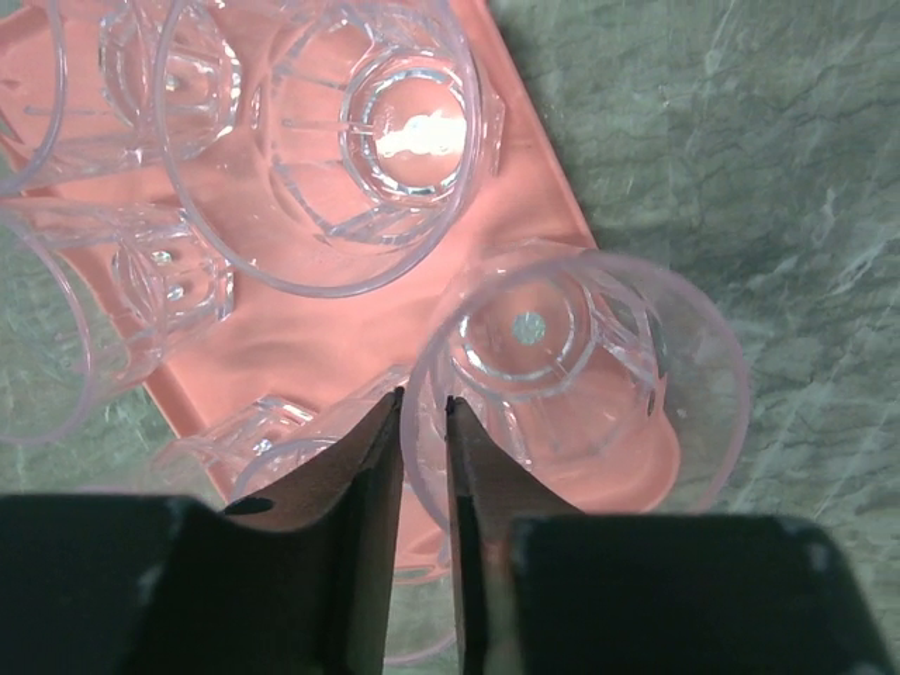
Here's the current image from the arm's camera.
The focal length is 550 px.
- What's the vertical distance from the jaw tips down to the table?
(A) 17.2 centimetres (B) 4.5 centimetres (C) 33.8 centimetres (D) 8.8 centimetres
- (D) 8.8 centimetres
